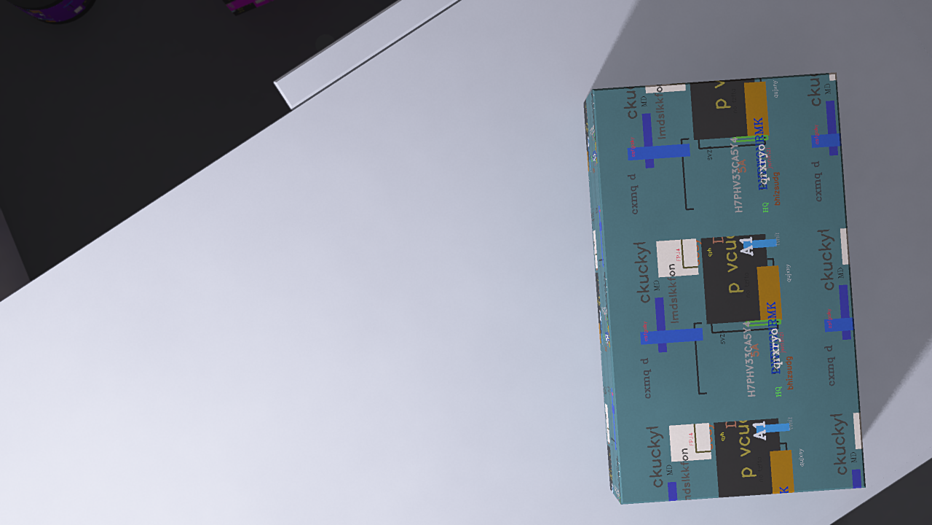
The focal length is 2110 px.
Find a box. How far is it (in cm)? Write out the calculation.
Position in the image: (724, 289)
Edge pixels: (709, 80), (738, 496)
Size in the image = √((738 − 709)² + (496 − 80)²) = 417 px
Actual size ≈ 16.5 cm
Depth = focal length × actual size / size in the image = 2110 × 16.5 / 417 = 83.5 cm
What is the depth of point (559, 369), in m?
0.901
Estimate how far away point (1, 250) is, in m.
1.452
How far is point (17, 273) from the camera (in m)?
1.473
